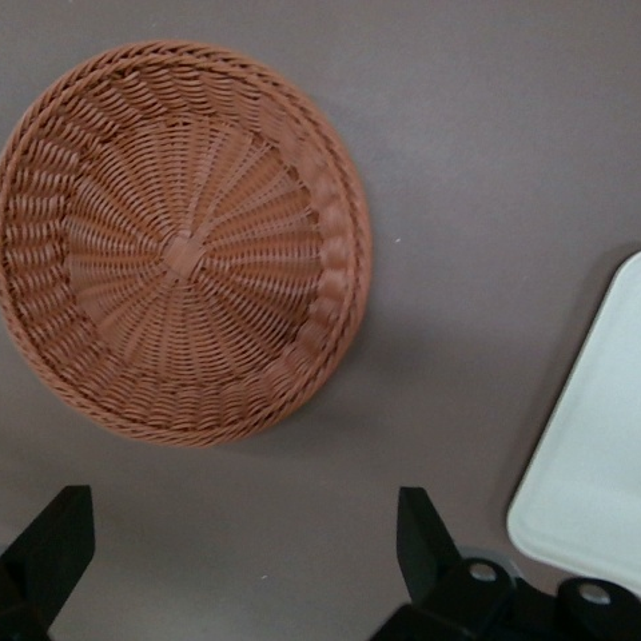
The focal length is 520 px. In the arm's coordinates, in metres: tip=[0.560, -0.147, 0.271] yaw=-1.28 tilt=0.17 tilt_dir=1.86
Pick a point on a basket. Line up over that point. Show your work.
Basket: pixel (178, 241)
Spot straight below the gripper: (320, 351)
Error right in the image: about -0.118 m
Error up in the image: about 0.079 m
Image right, in the arm's axes = (cos(yaw), sin(yaw)) = (cos(-1.28), sin(-1.28)) = (0.287, -0.958)
Image up, in the arm's axes = (-sin(yaw), cos(yaw)) = (0.958, 0.287)
Move = error right * image right + error up * image up = -0.118 * (0.287, -0.958) + 0.079 * (0.958, 0.287) = (0.042, 0.136) m
Goal = tip + move = (0.560, -0.147) + (0.042, 0.136) = (0.602, -0.011) m
Length of the move = sqrt(0.042^2 + 0.136^2) = 0.142 m
Lined up already (within 0.02 m)? 0.142 >= 0.02, so no
